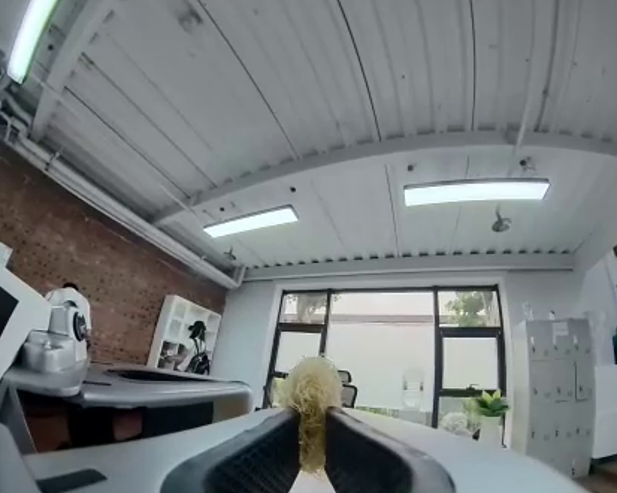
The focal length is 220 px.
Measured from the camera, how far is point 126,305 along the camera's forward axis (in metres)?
2.500

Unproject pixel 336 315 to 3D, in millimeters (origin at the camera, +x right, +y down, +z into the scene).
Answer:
(464, 1122, 3517)

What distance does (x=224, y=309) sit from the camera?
13.331ft

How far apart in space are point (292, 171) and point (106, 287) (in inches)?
105.62

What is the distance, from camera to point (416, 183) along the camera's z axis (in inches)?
82.14

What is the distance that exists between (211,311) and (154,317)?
0.955 meters

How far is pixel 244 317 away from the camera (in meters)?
3.808

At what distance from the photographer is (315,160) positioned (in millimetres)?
1966

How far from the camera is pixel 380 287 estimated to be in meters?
3.452

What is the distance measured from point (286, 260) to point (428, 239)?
222.4cm

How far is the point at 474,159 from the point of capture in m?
1.700

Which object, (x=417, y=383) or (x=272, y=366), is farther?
(x=272, y=366)

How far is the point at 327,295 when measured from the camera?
3738mm

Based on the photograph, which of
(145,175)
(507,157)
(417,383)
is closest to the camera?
(507,157)

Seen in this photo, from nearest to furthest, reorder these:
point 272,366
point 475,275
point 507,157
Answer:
point 507,157 → point 475,275 → point 272,366

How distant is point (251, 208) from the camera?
2756mm

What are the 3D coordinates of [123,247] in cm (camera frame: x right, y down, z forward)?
(-251.6, -10.5, 263.3)

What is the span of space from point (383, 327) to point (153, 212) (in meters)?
3.831

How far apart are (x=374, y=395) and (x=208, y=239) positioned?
3.460 meters

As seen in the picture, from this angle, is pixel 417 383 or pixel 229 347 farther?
pixel 229 347

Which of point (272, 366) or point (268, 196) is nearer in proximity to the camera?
point (268, 196)

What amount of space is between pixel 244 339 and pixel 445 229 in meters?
3.479

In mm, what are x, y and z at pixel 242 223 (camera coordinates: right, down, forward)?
(-697, -258, 2399)
